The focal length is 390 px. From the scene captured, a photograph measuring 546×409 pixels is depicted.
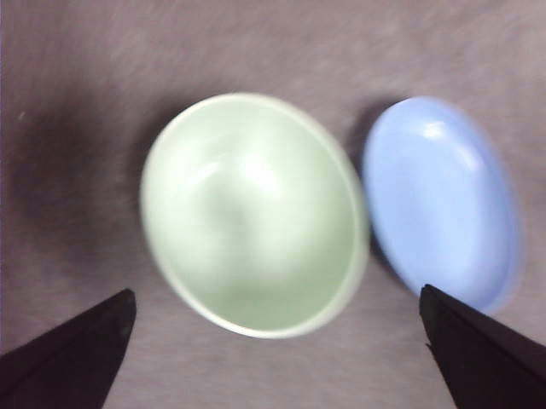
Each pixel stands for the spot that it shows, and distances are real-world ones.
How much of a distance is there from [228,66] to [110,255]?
0.166m

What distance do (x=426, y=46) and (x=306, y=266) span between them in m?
0.330

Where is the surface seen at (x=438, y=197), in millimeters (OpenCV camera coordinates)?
(154, -7, 375)

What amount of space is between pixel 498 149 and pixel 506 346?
45.3 cm

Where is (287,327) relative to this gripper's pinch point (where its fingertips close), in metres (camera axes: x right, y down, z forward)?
(0.003, 0.040, 0.096)

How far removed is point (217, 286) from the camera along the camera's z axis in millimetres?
234

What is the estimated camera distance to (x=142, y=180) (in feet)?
0.800

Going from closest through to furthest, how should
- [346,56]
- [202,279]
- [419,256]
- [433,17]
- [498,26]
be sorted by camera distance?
[202,279]
[419,256]
[346,56]
[433,17]
[498,26]

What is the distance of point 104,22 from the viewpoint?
0.850 ft

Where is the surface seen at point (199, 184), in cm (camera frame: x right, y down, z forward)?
(-5.4, -1.4, 25.8)

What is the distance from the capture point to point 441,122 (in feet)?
1.288

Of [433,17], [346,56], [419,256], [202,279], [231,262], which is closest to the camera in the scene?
[202,279]

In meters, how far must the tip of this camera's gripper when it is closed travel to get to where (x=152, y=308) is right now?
0.131

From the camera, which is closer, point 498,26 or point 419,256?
point 419,256

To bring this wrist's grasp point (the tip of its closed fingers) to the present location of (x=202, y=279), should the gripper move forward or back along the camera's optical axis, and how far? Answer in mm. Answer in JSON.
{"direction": "forward", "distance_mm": 108}

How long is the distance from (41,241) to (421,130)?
0.336 metres

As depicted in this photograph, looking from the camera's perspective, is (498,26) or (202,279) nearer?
(202,279)

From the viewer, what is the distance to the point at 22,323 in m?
0.193

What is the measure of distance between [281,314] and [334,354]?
7.4 cm

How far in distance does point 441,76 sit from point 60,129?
398 mm

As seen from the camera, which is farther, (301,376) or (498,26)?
(498,26)

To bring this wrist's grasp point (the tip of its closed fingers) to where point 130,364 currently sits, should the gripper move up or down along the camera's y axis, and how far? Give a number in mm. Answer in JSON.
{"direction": "down", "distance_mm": 58}

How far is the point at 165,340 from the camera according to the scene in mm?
225

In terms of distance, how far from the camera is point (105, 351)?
0.104 meters

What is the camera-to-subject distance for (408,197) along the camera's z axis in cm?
35.4

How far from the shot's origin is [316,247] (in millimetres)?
267

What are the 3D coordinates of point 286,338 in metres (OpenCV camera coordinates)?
(0.005, 0.091, 0.263)
